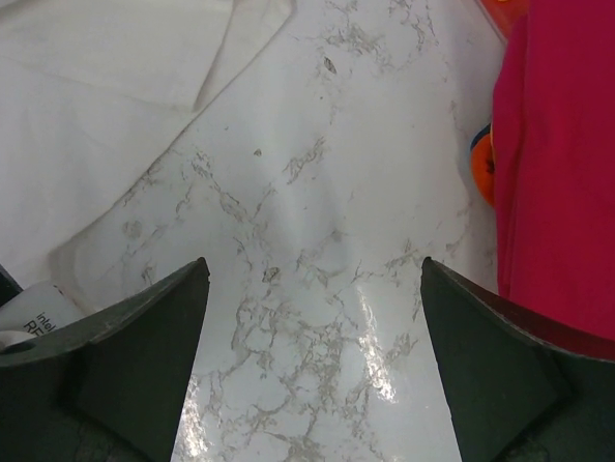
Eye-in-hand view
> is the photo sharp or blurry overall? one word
sharp
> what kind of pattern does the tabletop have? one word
marbled
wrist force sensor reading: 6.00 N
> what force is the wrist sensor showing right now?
6.00 N
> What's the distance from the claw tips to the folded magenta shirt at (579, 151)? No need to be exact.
6 inches.
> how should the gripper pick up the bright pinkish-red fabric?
pinch an edge of the cloth gently and lift it slowly so it doesn't drag other things along.
